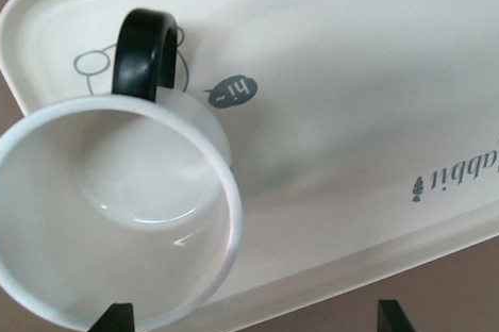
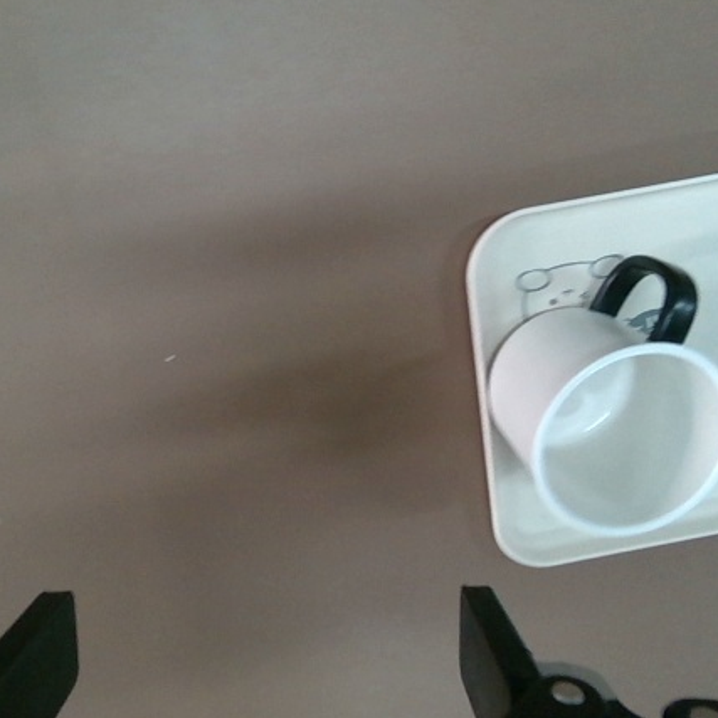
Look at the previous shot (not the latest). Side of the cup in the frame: left.
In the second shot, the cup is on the right.
